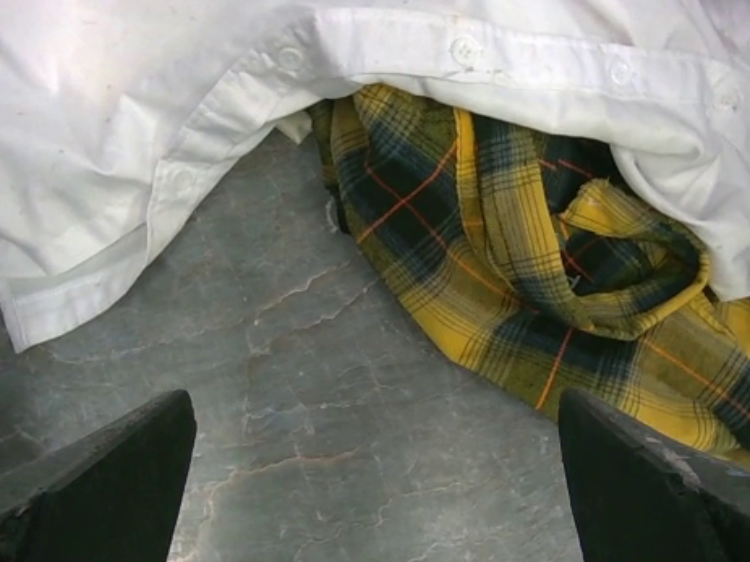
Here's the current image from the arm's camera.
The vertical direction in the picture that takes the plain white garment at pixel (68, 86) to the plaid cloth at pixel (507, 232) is down.
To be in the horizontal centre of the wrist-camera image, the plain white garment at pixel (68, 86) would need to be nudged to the right.
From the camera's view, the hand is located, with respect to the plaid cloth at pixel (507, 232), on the left.
